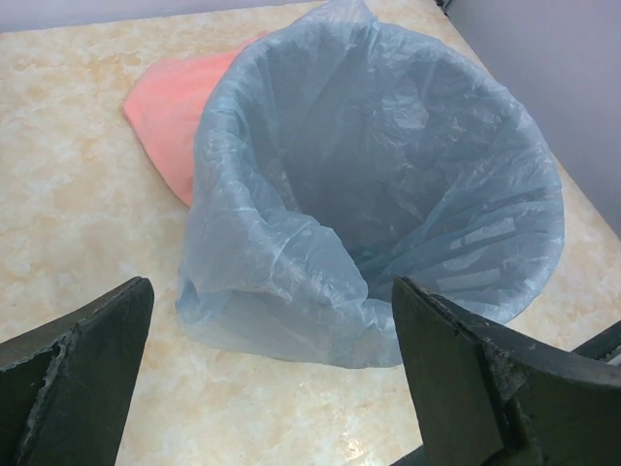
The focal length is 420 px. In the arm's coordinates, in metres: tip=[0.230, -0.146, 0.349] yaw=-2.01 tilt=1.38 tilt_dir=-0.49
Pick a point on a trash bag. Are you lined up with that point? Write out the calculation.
Trash bag: pixel (376, 175)
Where the gripper would land if it went straight down: (200, 402)
Gap right in the image ≈ 0.149 m
Gap up in the image ≈ 0.200 m
Image right, in the arm's axes = (cos(yaw), sin(yaw)) = (cos(-2.01), sin(-2.01)) = (-0.425, -0.905)
Image up, in the arm's axes = (-sin(yaw), cos(yaw)) = (0.905, -0.425)
Move = gap right × image right + gap up × image up = 0.149 × (-0.425, -0.905) + 0.200 × (0.905, -0.425) = (0.118, -0.220) m
Target = tip + move = (0.230, -0.146) + (0.118, -0.220) = (0.348, -0.366) m
Distance to move = √(0.118² + (-0.220)²) = 0.250 m
Lined up (within 0.02 m)? 0.250 ≥ 0.02, so no
